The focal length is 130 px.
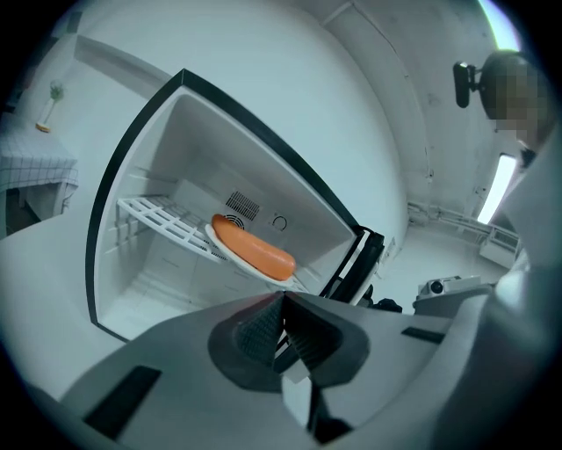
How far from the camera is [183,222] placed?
194mm

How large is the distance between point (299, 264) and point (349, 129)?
1110 millimetres

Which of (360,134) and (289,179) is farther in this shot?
(360,134)

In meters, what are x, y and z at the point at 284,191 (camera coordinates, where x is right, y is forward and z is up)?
(0.007, 0.244, 0.066)

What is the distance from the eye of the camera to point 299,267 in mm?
323

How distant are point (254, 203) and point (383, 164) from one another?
160.2cm

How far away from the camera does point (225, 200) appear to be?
335 millimetres

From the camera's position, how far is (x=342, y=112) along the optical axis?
0.753 meters

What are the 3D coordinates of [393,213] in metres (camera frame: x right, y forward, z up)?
(1.754, 1.702, 0.209)

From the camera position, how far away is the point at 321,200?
0.198 m

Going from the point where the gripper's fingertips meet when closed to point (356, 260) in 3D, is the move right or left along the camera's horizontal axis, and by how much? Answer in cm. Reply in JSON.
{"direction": "right", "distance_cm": 14.3}

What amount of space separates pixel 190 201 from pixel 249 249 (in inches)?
9.15

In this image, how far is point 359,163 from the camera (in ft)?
3.233

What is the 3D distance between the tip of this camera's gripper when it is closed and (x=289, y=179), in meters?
0.145

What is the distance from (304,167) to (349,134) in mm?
1047

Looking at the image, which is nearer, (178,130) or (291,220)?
(178,130)

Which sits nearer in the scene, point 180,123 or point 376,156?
point 180,123

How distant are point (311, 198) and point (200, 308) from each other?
1.403ft

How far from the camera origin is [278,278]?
19.5cm

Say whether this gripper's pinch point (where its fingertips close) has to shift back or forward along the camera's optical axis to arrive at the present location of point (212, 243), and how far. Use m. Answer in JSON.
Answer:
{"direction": "forward", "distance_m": 0.088}

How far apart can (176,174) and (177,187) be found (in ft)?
0.185

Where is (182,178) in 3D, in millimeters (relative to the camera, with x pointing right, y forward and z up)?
(-243, 270, 117)

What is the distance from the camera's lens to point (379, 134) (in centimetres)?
104.0

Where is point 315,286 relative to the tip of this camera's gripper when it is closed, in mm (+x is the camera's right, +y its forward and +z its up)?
(65, 153, -76)

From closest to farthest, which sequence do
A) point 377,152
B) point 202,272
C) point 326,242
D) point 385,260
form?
1. point 326,242
2. point 202,272
3. point 377,152
4. point 385,260

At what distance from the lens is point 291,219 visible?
414mm

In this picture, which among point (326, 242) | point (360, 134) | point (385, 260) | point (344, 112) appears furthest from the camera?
point (385, 260)
